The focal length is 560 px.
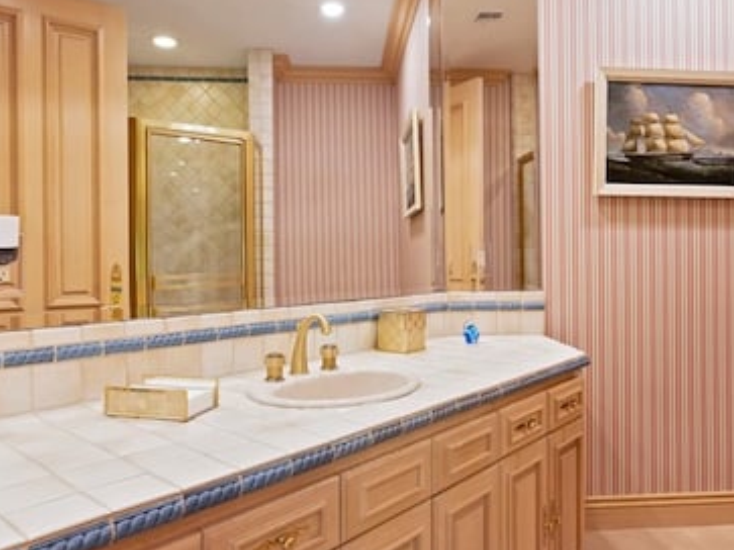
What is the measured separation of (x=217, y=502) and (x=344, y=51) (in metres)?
1.56

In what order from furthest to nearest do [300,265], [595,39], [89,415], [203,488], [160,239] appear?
[595,39] > [300,265] > [160,239] > [89,415] > [203,488]

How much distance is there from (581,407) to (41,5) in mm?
1988

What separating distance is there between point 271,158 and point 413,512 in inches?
44.1

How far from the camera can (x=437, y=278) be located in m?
2.36

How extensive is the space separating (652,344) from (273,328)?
5.50ft

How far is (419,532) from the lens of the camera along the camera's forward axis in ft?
4.37

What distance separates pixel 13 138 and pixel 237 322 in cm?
75

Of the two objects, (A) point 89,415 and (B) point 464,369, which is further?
(B) point 464,369

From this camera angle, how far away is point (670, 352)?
8.05 feet

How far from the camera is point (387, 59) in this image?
6.85ft

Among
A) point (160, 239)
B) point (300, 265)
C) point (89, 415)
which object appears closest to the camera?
point (89, 415)

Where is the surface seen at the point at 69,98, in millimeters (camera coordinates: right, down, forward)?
(-738, -443, 1415)

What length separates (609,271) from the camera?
7.95 feet

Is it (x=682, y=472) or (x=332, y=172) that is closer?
(x=332, y=172)

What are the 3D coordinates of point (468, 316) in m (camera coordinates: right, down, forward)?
(0.43, 0.17, 2.37)

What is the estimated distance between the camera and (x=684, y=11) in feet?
7.86

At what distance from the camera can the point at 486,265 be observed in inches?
94.9

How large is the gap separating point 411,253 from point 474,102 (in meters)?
0.72

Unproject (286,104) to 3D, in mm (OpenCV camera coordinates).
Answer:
(-259, -557, 1823)

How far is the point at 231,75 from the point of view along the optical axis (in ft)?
5.48

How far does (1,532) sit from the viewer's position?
0.77m

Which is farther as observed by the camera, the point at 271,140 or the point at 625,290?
the point at 625,290
